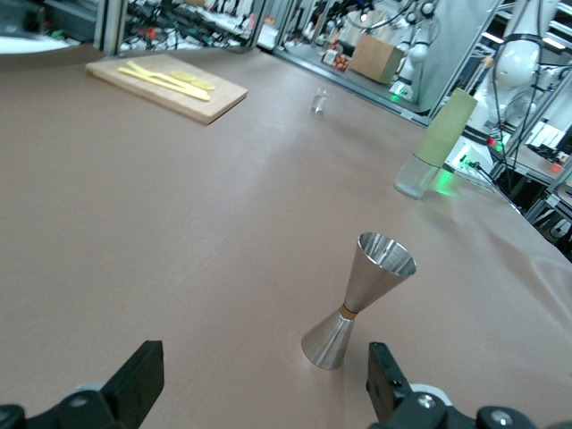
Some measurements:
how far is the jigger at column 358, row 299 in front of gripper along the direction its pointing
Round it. About 0.10 meters, forward only.
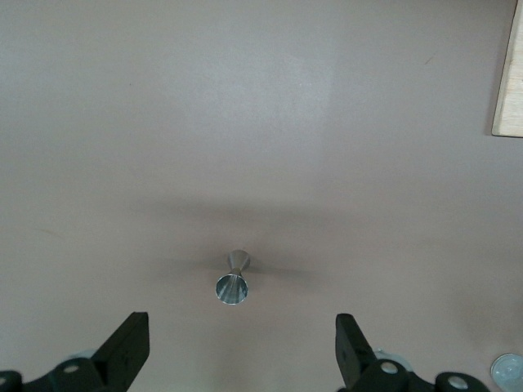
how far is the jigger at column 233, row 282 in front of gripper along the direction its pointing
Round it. About 0.29 meters, forward only.
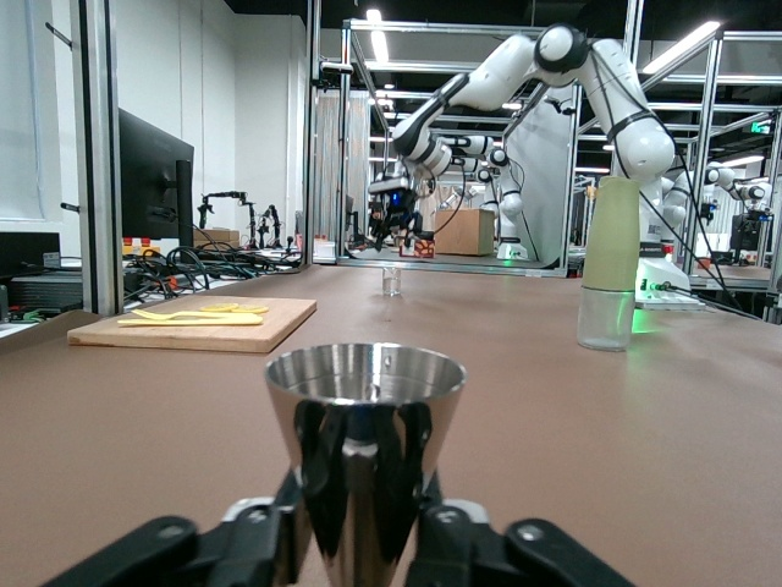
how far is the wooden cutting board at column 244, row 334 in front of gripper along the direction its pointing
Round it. About 0.41 meters, forward only.
